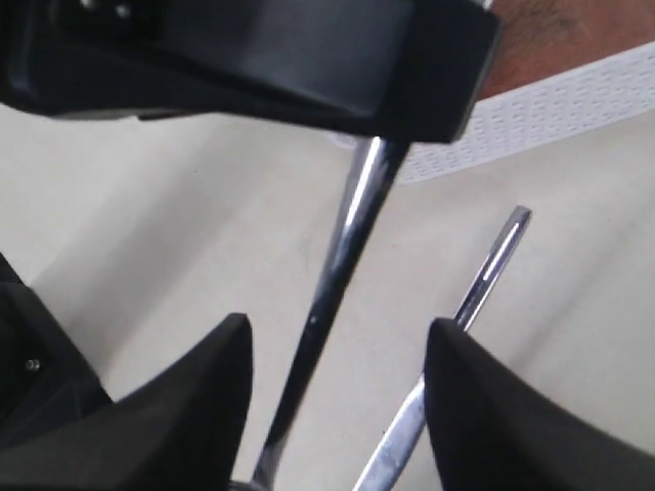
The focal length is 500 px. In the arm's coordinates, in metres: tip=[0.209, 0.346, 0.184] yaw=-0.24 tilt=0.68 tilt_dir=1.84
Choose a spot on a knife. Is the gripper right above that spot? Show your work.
Knife: pixel (481, 287)
Where the gripper would land: (442, 355)
Gap right in the picture ≈ 0.023 m
Gap up in the picture ≈ 0.039 m
Picture right, in the arm's axes = (cos(yaw), sin(yaw)) = (cos(-0.24), sin(-0.24)) = (0.971, -0.238)
Picture up, in the arm's axes = (-sin(yaw), cos(yaw)) = (0.238, 0.971)
Move = gap right * picture right + gap up * picture up = 0.023 * (0.971, -0.238) + 0.039 * (0.238, 0.971) = (0.032, 0.032) m
Goal = tip + move = (0.209, 0.346) + (0.032, 0.032) = (0.241, 0.378) m
Length of the move = sqrt(0.032^2 + 0.032^2) = 0.045 m
Lined up (within 0.02 m)? 0.045 >= 0.02, so no
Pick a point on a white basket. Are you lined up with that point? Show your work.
White basket: pixel (532, 114)
Where the gripper would land: (442, 355)
Gap right in the picture ≈ 0.057 m
Gap up in the picture ≈ 0.122 m
Picture right, in the arm's axes = (cos(yaw), sin(yaw)) = (cos(-0.24), sin(-0.24)) = (0.971, -0.238)
Picture up, in the arm's axes = (-sin(yaw), cos(yaw)) = (0.238, 0.971)
Move = gap right * picture right + gap up * picture up = 0.057 * (0.971, -0.238) + 0.122 * (0.238, 0.971) = (0.084, 0.105) m
Goal = tip + move = (0.209, 0.346) + (0.084, 0.105) = (0.293, 0.451) m
Length of the move = sqrt(0.084^2 + 0.105^2) = 0.134 m
Lined up (within 0.02 m)? 0.134 >= 0.02, so no
